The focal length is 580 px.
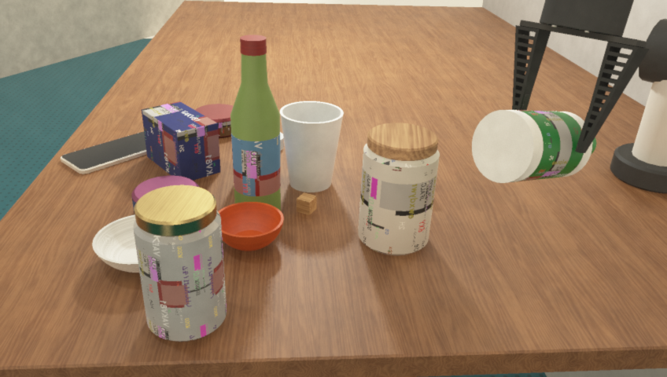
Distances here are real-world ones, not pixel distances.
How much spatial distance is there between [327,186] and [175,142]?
0.224 metres

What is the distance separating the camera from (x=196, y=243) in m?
0.498

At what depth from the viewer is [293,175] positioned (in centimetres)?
81.7

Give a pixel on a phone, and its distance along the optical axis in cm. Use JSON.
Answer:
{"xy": [106, 154], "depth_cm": 89.1}

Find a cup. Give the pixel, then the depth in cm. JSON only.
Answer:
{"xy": [311, 143], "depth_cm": 77.6}

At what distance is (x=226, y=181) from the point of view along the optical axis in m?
0.844

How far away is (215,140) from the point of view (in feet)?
2.755

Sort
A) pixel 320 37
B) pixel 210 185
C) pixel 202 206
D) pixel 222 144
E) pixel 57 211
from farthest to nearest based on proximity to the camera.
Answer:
pixel 320 37, pixel 222 144, pixel 210 185, pixel 57 211, pixel 202 206

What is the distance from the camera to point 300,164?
0.798 metres

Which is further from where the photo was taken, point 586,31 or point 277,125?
point 277,125

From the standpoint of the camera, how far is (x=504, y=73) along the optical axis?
1399mm

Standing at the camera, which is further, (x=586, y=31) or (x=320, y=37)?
(x=320, y=37)

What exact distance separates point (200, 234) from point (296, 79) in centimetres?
84.4

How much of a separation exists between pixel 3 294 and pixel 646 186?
2.817 feet

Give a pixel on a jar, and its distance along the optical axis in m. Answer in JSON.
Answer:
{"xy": [180, 261], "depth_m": 0.499}

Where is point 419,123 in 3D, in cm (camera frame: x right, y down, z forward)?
(16.1, -12.2, 107.8)

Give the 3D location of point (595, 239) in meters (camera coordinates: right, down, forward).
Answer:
(0.334, 0.066, 0.736)

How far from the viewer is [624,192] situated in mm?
856

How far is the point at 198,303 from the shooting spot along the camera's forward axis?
526mm

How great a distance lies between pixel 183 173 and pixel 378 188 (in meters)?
0.320
